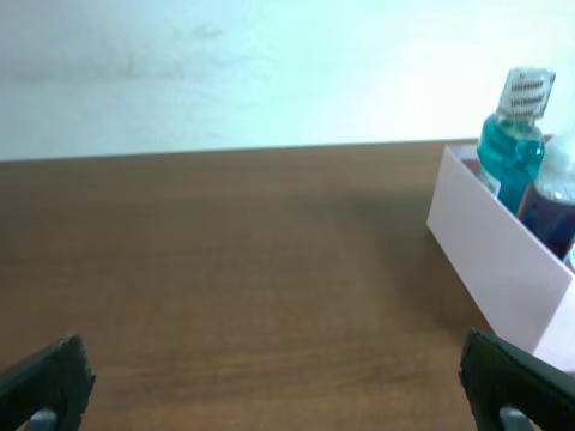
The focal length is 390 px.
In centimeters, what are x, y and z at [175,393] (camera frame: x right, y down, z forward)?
(-7.7, 12.2, 26.4)

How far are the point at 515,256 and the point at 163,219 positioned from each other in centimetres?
35.0

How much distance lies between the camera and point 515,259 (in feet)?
0.915

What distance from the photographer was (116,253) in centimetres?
39.5

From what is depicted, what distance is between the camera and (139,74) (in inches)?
21.46

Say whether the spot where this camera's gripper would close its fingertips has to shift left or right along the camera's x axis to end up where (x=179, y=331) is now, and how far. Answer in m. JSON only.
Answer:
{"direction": "left", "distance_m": 0.084}

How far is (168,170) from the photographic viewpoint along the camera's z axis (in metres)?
0.555

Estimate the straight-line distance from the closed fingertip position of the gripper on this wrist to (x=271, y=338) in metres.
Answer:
0.217

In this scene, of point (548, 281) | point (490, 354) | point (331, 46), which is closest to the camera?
point (490, 354)

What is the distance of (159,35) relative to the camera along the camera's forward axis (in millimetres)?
519

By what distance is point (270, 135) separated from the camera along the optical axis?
2.013 ft

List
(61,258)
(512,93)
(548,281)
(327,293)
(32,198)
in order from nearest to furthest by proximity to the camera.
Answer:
(548,281), (512,93), (327,293), (61,258), (32,198)

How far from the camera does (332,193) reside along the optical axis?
49.3 centimetres

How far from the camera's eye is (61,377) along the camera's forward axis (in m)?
0.082

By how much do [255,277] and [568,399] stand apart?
310 mm

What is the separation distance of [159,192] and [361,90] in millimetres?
329

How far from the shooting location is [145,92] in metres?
0.559

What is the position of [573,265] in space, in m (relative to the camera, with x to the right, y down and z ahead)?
(0.252, 0.044, 0.344)

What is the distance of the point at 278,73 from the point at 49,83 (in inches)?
12.80

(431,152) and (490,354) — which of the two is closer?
(490,354)

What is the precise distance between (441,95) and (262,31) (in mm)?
287

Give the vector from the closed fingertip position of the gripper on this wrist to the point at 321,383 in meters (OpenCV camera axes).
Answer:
(0.026, 0.083, 0.174)

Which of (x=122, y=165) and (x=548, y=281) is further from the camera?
(x=122, y=165)

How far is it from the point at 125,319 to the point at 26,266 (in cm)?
14.1

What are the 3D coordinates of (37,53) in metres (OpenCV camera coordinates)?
(-0.340, -0.221, 0.518)

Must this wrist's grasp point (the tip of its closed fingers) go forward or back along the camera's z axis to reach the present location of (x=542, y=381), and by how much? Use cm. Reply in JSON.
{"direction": "back", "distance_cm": 2.6}

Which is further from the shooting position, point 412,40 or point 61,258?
point 412,40
